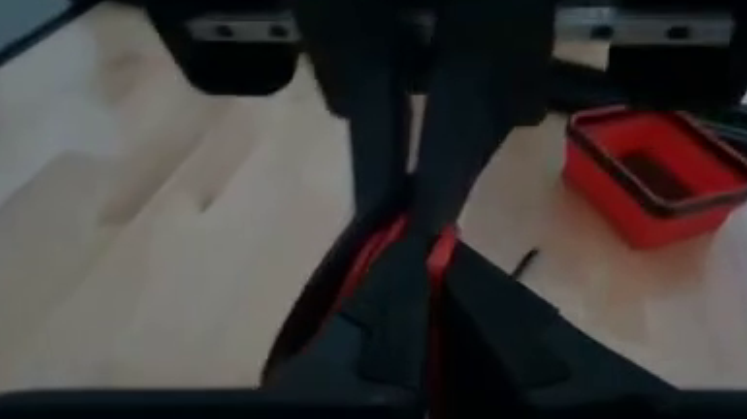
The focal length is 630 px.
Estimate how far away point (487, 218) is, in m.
0.472
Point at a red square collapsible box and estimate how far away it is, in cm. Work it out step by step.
Position in the image: (639, 189)
Opposite edges: (595, 111), (716, 228)
Apparent size = sqrt((716 - 595)^2 + (228 - 111)^2) = 168 px
Physical size: about 12.6 cm
Depth = focal length * physical size / apparent size = 630 * 12.6 / 168 = 47.2 cm
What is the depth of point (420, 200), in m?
0.155
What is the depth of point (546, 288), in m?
0.424
